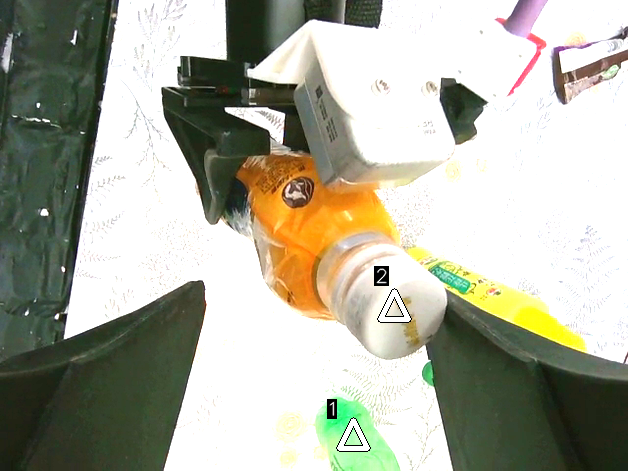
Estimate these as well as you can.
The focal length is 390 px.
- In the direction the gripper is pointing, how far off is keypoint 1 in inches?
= 0.5
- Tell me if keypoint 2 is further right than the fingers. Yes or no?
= Yes.
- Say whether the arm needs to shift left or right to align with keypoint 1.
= right
